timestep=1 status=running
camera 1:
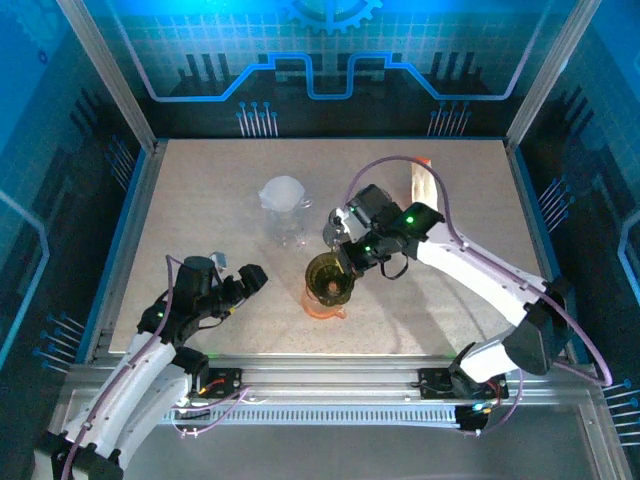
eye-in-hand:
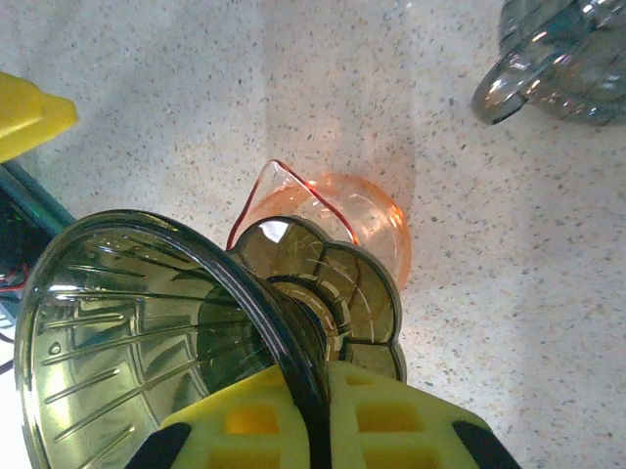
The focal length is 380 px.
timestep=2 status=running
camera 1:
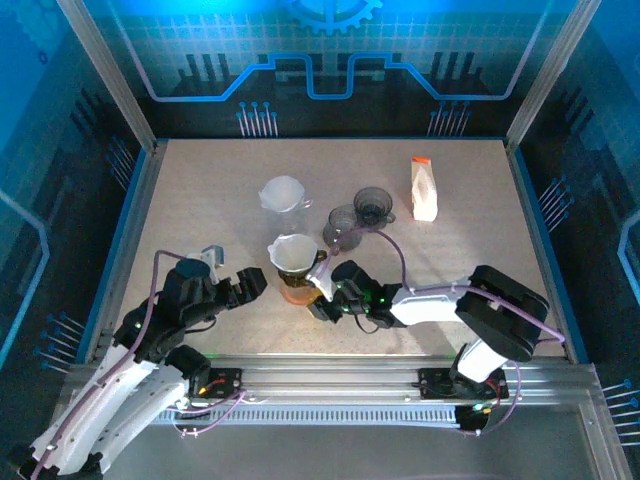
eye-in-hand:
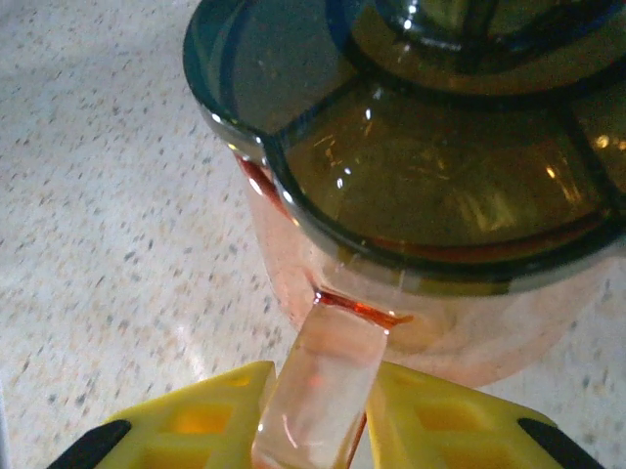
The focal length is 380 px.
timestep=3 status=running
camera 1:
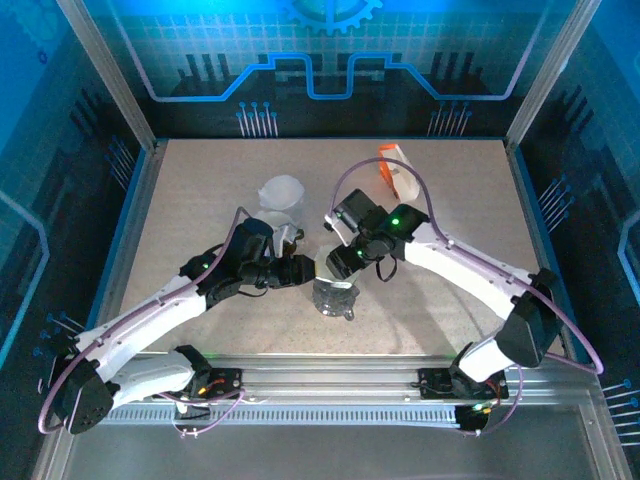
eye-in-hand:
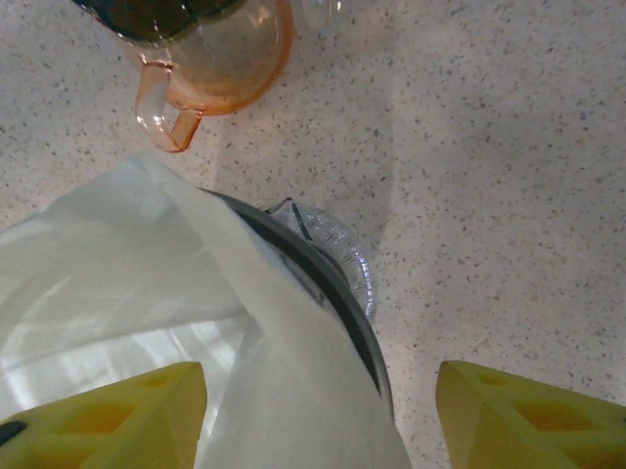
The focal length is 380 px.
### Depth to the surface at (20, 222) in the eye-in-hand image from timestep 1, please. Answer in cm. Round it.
Approx. 37 cm

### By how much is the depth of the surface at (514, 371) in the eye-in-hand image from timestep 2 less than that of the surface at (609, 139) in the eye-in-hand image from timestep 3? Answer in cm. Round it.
11 cm

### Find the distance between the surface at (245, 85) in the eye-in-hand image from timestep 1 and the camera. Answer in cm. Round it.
Approx. 29 cm

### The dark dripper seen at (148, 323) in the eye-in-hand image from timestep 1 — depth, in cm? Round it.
Approx. 14 cm

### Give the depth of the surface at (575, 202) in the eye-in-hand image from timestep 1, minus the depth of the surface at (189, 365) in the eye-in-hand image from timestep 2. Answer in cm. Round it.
8 cm

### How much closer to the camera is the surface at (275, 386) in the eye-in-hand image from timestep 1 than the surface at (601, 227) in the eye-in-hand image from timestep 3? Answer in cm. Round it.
16 cm

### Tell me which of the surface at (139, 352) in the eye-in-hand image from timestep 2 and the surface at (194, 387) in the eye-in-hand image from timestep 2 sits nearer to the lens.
The surface at (194, 387) in the eye-in-hand image from timestep 2

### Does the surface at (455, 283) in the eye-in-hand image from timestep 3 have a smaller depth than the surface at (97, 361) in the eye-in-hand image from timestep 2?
No

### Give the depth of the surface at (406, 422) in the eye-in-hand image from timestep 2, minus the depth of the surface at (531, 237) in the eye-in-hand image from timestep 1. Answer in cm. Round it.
-17 cm

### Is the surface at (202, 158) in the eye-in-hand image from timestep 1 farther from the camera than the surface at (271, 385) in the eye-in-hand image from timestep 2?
Yes

